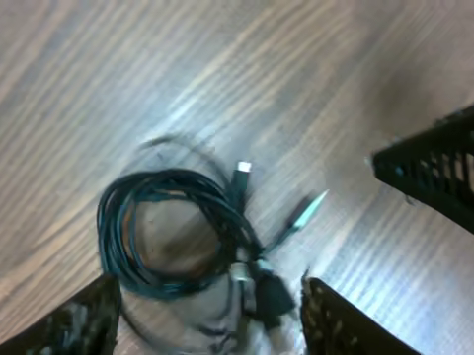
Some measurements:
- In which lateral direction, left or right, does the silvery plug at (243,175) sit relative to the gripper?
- right
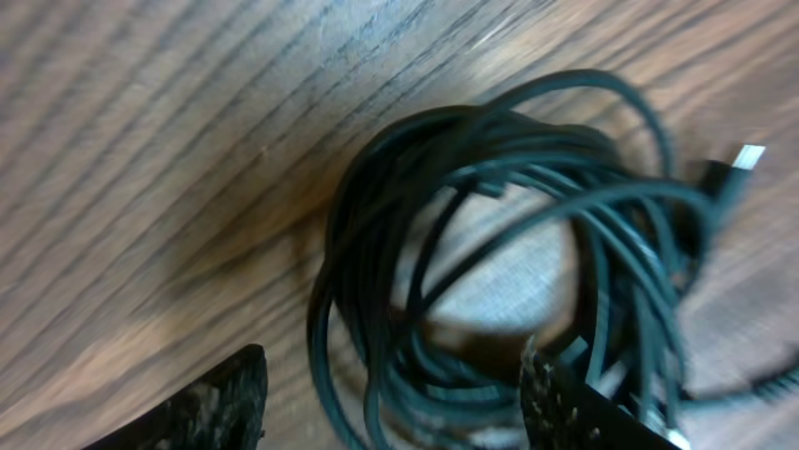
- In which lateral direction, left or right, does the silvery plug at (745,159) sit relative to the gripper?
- right
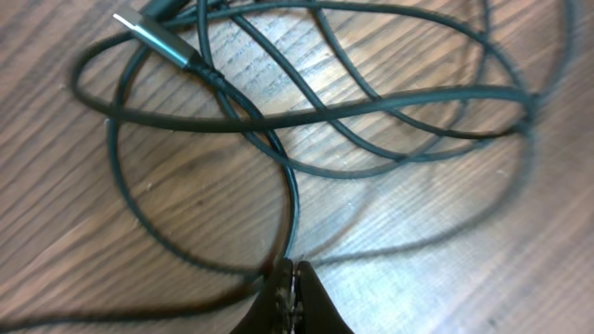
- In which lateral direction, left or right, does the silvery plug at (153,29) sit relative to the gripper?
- left
